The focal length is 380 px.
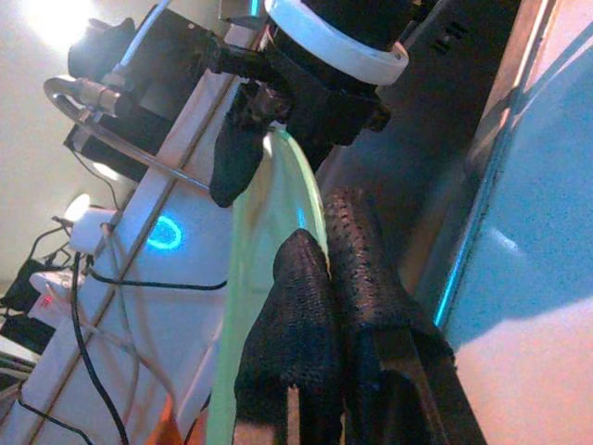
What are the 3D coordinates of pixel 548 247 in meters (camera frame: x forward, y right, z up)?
(0.152, 0.102, -0.010)

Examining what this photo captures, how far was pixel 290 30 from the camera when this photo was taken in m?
0.154

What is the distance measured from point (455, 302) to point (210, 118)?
1.718 ft

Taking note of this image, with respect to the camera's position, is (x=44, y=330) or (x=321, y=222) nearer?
(x=321, y=222)

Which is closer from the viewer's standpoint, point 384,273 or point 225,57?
point 384,273

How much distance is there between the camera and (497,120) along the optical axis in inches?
7.63

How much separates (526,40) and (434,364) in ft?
0.620

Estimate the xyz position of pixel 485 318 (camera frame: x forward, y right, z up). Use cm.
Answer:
(16.8, 8.4, -4.2)

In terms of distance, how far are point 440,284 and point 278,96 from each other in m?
0.122

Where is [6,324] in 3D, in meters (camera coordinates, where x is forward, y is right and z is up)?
(0.577, -0.449, -0.155)

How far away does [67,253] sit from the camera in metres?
0.546

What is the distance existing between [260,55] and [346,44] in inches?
1.85

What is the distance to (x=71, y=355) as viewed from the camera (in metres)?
0.518

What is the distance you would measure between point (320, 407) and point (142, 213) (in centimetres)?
56.0

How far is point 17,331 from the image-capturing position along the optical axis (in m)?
0.577

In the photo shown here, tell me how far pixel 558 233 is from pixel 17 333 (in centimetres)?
70.6

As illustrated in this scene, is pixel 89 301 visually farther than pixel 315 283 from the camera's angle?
Yes

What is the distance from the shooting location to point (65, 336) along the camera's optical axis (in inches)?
20.49

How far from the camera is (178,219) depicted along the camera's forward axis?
579mm

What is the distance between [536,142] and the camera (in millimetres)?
177

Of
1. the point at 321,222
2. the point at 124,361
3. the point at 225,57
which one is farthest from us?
the point at 124,361

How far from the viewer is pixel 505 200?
182 mm

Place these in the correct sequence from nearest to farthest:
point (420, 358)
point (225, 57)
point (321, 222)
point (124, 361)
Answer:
point (420, 358) → point (321, 222) → point (225, 57) → point (124, 361)
